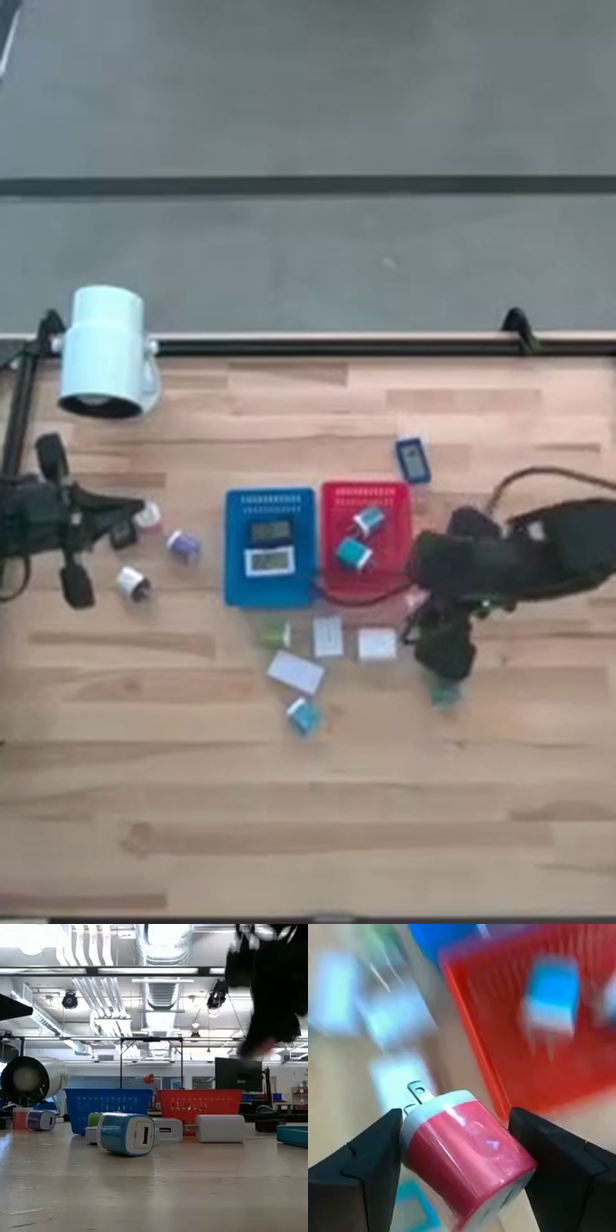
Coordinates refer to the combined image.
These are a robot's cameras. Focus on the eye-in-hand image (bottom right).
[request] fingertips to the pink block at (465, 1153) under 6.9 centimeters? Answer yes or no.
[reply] Yes
